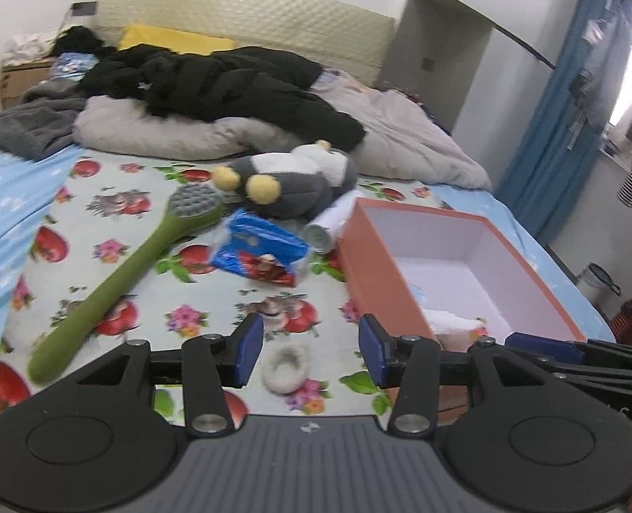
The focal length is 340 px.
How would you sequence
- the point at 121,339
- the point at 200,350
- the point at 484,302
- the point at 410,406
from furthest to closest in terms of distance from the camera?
the point at 484,302 → the point at 121,339 → the point at 200,350 → the point at 410,406

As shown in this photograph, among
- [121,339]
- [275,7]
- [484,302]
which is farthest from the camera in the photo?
[275,7]

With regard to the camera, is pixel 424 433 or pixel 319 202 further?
pixel 319 202

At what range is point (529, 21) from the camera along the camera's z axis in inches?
59.07

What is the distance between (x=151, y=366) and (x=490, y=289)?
680mm

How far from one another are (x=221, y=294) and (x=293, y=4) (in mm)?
1905

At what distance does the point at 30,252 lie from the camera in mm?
361

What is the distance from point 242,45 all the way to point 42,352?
195.3 cm

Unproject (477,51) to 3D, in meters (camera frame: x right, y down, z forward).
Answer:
(1.031, -1.285, 1.714)

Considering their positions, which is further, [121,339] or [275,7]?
[275,7]

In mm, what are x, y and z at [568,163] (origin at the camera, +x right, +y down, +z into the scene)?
(1797, -637, 1878)

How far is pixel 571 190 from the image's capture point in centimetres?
194.1

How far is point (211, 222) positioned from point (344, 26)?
72.41 inches

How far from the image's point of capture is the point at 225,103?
770mm

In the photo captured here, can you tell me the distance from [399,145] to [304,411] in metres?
0.895

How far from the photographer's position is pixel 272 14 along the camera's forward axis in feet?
5.343

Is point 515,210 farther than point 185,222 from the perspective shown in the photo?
Yes

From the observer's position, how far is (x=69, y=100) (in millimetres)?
746

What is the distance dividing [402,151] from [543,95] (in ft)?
6.491

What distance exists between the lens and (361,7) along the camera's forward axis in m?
1.766

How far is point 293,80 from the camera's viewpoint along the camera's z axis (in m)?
0.979

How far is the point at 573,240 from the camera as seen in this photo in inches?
80.53

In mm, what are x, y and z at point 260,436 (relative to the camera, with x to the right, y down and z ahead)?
(-10, 34, 58)
